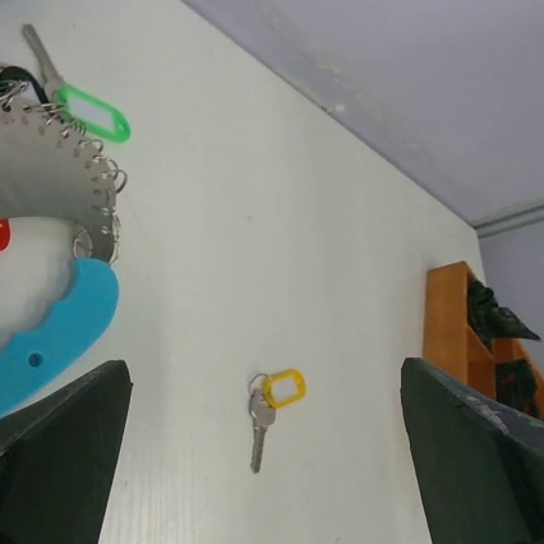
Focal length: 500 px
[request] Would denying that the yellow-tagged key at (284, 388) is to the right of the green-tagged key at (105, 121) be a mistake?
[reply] yes
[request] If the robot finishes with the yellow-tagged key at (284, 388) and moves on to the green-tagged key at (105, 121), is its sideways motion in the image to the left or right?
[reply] left
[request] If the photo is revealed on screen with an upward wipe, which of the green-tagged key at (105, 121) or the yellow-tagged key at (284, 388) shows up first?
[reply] the yellow-tagged key
